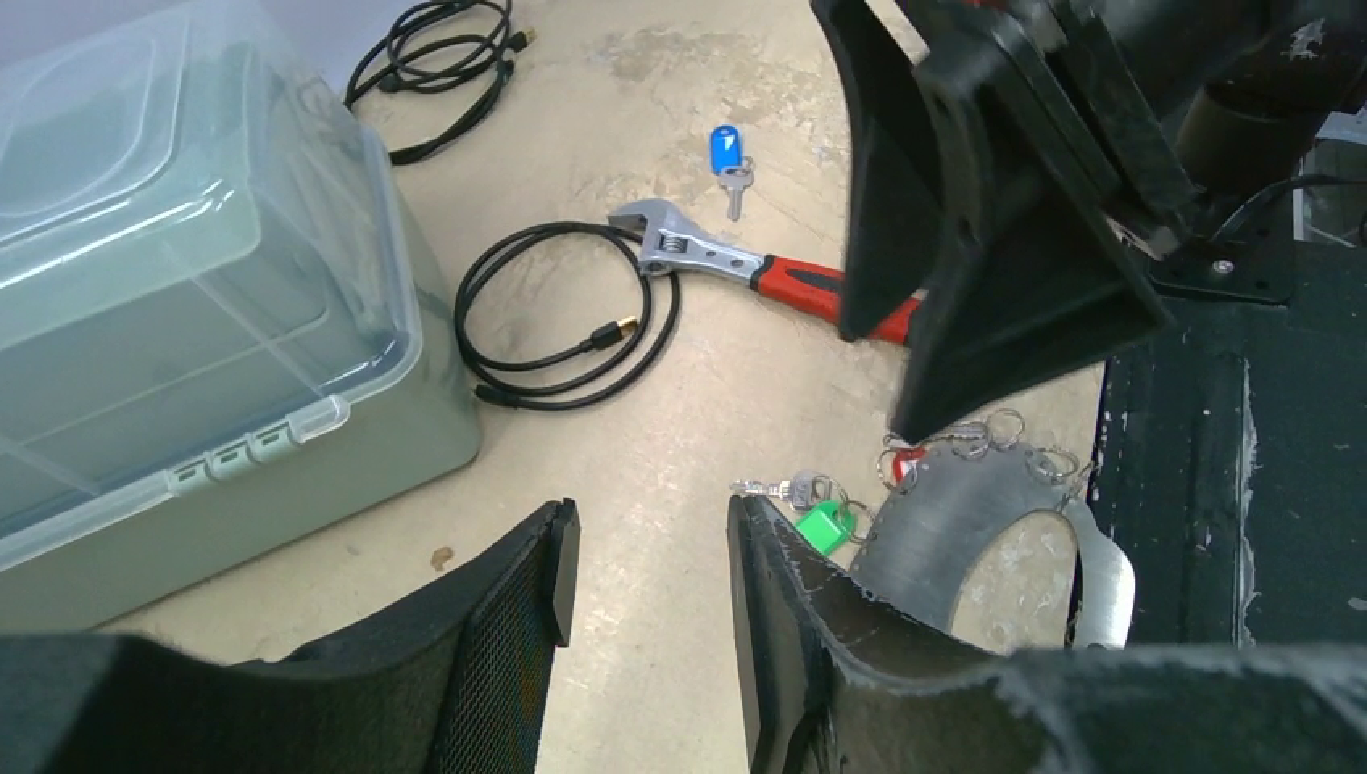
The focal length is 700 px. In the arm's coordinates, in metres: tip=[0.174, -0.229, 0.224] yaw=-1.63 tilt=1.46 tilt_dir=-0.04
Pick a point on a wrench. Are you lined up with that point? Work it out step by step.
Wrench: at (800, 282)
Going straight down, the gripper lands at: (766, 705)
Error right in the picture ≈ 0.038 m
Error up in the picture ≈ 0.236 m
Picture right, in the arm's axes = (cos(yaw), sin(yaw)) = (cos(-1.63), sin(-1.63)) = (-0.059, -0.998)
Picture up, in the arm's axes = (-sin(yaw), cos(yaw)) = (0.998, -0.059)
Move = error right × picture right + error up × picture up = 0.038 × (-0.059, -0.998) + 0.236 × (0.998, -0.059) = (0.233, -0.052) m
Target = tip + move = (0.174, -0.229) + (0.233, -0.052) = (0.407, -0.281) m
Length of the move = √(0.233² + (-0.052)²) = 0.239 m
Lined up (within 0.02 m)? 0.239 ≥ 0.02, so no
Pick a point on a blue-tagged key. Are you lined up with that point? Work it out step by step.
Blue-tagged key: at (724, 136)
Going straight down, the gripper lands at: (766, 705)
Error right in the picture ≈ -0.005 m
Error up in the picture ≈ 0.399 m
Picture right, in the arm's axes = (cos(yaw), sin(yaw)) = (cos(-1.63), sin(-1.63)) = (-0.059, -0.998)
Picture up, in the arm's axes = (-sin(yaw), cos(yaw)) = (0.998, -0.059)
Move = error right × picture right + error up × picture up = -0.005 × (-0.059, -0.998) + 0.399 × (0.998, -0.059) = (0.398, -0.019) m
Target = tip + move = (0.174, -0.229) + (0.398, -0.019) = (0.572, -0.248) m
Length of the move = √(0.398² + (-0.019)²) = 0.398 m
Lined up (within 0.02 m)? 0.398 ≥ 0.02, so no
